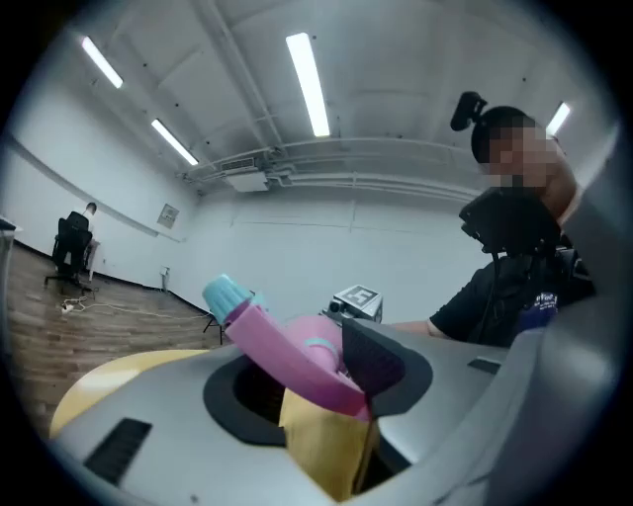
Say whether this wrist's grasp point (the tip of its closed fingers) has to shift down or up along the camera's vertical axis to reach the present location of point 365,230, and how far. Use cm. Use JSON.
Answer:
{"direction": "up", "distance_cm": 42.1}

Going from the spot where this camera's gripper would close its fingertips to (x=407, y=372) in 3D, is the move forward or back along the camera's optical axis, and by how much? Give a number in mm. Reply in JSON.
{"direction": "back", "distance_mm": 70}

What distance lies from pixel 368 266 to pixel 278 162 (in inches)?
110.20

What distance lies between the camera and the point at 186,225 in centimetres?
375.2

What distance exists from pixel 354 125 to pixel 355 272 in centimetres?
273.5

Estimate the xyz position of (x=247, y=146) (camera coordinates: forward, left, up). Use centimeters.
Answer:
(280.3, 153.3, 235.1)

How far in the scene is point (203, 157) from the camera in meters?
2.804

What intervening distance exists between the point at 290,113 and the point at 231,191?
8.957 feet

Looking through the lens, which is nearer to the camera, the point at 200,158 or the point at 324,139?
the point at 324,139

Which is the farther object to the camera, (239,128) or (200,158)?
(200,158)

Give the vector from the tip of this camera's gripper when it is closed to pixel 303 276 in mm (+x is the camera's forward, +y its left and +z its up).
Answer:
(2561, 235, -416)

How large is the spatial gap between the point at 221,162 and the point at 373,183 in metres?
3.494

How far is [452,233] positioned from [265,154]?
408.5cm

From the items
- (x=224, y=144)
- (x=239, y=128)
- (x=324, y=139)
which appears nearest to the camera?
(x=324, y=139)

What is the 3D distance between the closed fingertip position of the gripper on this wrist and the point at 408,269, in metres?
2.748

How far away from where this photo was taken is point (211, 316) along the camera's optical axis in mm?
2743

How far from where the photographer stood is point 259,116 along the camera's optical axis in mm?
2095

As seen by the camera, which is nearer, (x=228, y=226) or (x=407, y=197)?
(x=407, y=197)

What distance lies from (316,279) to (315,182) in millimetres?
1839

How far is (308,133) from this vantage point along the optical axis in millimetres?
2481

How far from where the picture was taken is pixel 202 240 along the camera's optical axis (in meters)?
3.501

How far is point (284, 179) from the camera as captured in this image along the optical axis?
287.5 cm

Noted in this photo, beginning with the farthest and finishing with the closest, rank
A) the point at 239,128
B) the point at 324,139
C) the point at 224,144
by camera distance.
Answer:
1. the point at 224,144
2. the point at 239,128
3. the point at 324,139

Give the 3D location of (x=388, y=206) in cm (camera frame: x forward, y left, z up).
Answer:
(273.0, -144.2, 88.5)

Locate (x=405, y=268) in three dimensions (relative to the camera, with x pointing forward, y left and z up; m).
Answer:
(2.345, -1.544, -0.310)

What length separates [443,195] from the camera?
2.174m

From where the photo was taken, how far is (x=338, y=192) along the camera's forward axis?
305.3 cm
